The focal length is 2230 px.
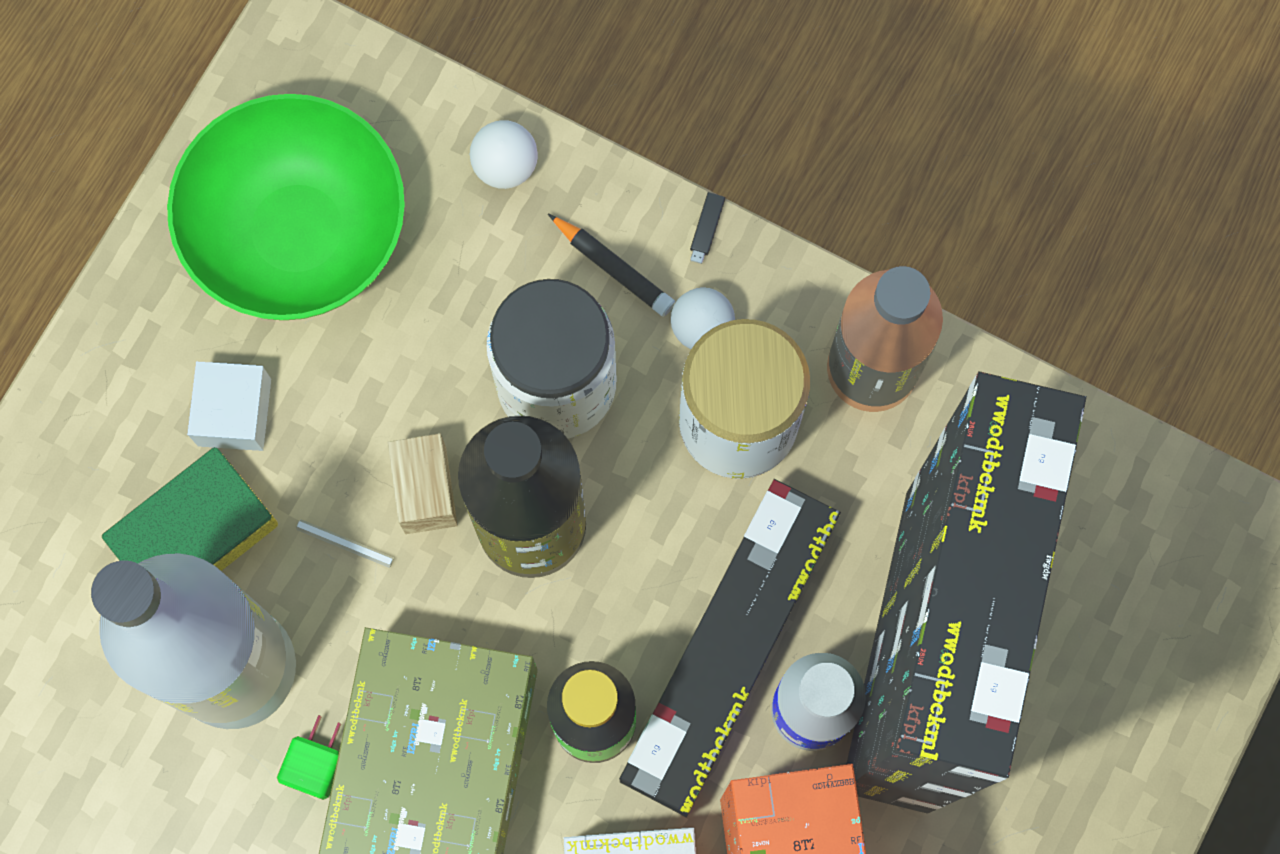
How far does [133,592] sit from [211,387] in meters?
0.317

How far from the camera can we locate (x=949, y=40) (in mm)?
2388

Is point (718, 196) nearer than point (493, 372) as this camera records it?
No

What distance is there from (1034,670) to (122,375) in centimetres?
59.4

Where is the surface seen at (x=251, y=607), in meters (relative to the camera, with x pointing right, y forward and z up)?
(-0.213, 1.222, -0.099)

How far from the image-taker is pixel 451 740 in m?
1.283

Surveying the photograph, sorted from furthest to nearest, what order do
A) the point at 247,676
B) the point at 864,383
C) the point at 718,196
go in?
the point at 718,196 → the point at 864,383 → the point at 247,676

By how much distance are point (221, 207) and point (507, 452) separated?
347mm

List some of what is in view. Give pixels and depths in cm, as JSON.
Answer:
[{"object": "ball", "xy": [699, 314], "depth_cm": 137.0}, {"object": "marker", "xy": [616, 267], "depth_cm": 140.5}]

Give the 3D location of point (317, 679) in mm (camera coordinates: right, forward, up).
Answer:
(-196, 1359, -154)

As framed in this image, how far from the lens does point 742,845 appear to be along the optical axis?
3.839 feet

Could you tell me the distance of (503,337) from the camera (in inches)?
50.72

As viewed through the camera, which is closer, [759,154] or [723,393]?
[723,393]

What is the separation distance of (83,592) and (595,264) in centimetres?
37.7

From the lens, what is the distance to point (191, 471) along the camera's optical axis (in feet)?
4.448

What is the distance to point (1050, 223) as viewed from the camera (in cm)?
234.2

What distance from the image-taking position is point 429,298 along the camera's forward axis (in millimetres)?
1413

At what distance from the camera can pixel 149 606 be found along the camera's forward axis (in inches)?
42.01
